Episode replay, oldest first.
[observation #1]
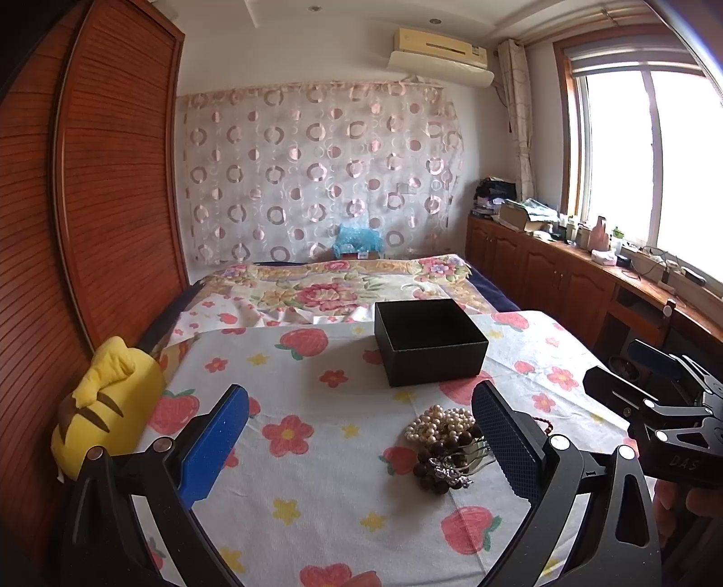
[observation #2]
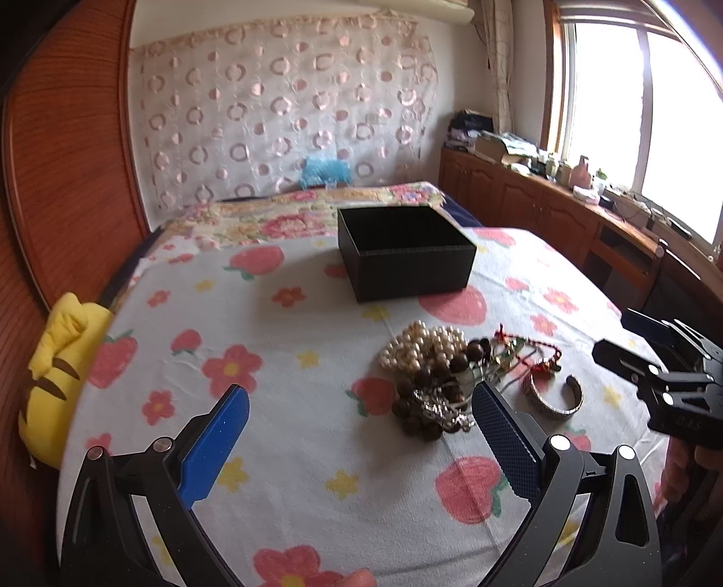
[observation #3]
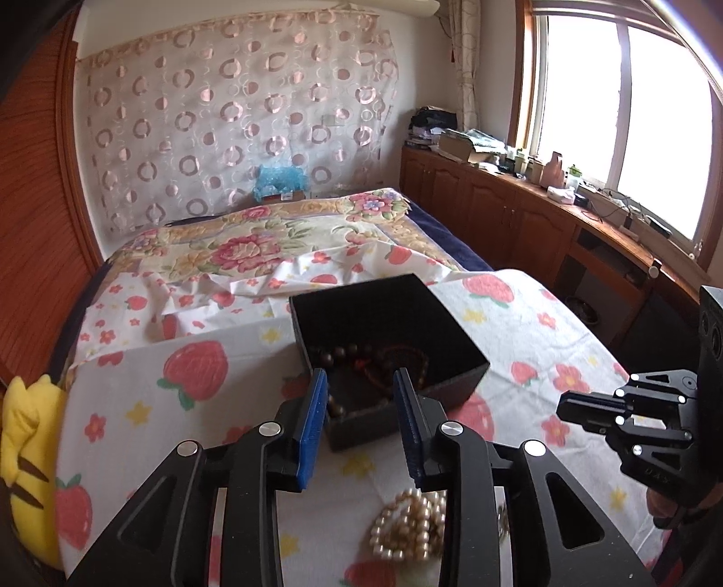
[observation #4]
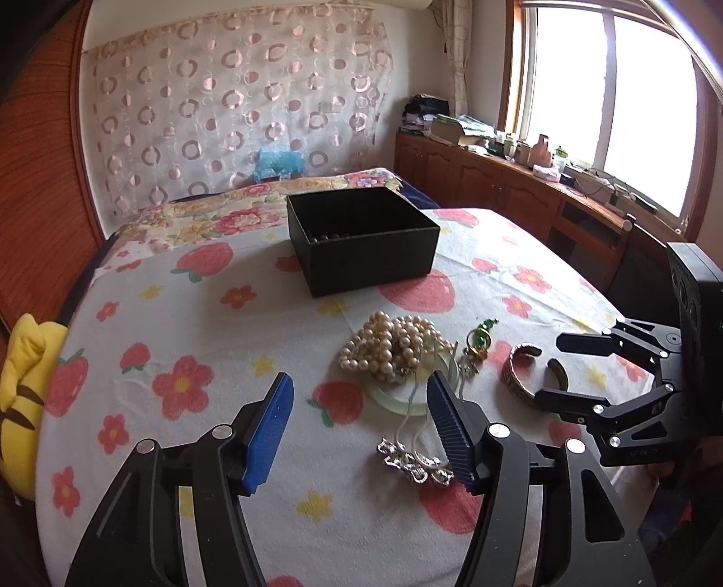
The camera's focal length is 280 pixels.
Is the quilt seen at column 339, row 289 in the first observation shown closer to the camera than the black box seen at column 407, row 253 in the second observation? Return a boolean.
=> false
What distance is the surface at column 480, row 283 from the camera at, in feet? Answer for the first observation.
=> 4.4
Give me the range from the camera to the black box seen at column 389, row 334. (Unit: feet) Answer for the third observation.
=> 0.9
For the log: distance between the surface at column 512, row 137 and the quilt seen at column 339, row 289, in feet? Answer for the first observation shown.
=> 6.6
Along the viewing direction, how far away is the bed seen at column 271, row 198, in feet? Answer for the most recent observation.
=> 3.8
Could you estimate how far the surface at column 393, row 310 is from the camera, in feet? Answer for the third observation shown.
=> 0.9
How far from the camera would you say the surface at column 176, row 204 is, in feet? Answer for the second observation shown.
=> 5.6
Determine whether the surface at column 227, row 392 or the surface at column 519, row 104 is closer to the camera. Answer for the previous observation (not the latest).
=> surface at column 227, row 392
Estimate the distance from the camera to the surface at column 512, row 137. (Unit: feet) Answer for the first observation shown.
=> 5.9
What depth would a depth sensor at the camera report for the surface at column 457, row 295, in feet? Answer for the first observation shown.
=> 4.1
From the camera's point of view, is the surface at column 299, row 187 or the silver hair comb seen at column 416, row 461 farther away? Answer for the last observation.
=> surface at column 299, row 187
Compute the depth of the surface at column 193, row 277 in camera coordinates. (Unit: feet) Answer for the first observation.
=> 6.8
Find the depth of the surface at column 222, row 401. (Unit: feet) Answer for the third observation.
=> 0.7
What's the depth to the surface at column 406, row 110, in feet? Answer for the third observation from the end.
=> 5.7
